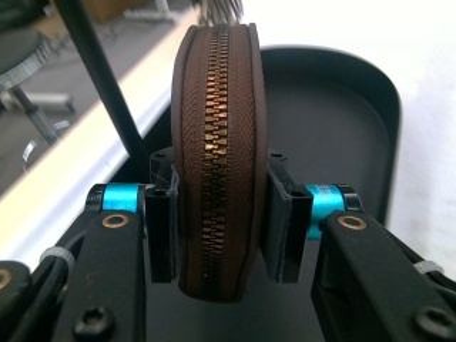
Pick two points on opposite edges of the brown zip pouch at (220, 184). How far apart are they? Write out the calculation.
Physical size ≈ 9.0 cm
Edges: (214, 27), (226, 300)
Size in pixels = sqrt((226 - 214)^2 + (300 - 27)^2) = 273 px
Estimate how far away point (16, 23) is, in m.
2.04
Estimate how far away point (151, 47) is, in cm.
182.9
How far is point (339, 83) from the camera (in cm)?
23.7
